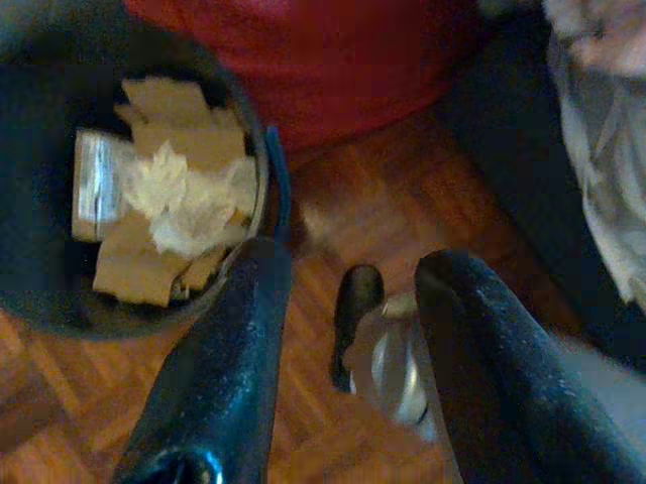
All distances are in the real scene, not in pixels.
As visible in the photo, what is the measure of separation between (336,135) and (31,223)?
1.285 feet

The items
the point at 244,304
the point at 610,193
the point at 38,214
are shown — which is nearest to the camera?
the point at 244,304

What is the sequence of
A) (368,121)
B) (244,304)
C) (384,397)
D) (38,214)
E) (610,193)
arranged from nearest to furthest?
(244,304), (384,397), (610,193), (38,214), (368,121)

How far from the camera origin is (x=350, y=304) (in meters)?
0.603

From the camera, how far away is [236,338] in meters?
0.063

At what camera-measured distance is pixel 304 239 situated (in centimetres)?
64.2

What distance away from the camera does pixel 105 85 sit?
44.9cm

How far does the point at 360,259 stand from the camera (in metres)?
0.643

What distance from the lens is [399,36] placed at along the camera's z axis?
1.387 feet

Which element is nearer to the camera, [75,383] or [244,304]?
[244,304]

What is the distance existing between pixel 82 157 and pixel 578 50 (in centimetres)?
50.4

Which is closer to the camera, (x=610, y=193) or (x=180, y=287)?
(x=610, y=193)

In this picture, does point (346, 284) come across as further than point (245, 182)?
Yes

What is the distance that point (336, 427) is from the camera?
634 millimetres

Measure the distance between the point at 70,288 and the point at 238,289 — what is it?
455 millimetres

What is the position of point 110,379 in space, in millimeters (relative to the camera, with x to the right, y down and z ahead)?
(-336, 217, 640)

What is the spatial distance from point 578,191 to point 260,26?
362 mm

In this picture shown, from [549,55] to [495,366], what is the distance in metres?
0.447

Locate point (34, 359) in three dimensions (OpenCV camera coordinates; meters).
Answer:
(-0.455, 0.185, 0.640)

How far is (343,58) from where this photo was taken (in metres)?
0.416

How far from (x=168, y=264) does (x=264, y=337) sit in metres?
0.451

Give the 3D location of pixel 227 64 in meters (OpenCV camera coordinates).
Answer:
(-0.086, -0.163, 0.366)

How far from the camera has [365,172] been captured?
644 millimetres
